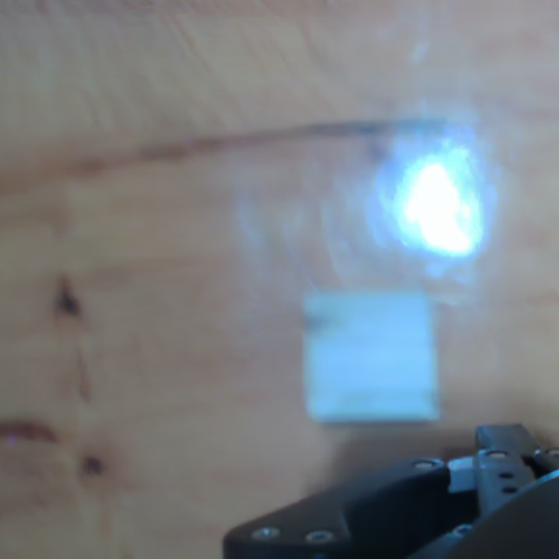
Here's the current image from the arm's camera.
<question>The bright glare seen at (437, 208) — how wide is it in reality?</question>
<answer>About 4.0 centimeters.</answer>
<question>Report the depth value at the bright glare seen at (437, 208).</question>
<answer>About 32.8 centimeters.</answer>
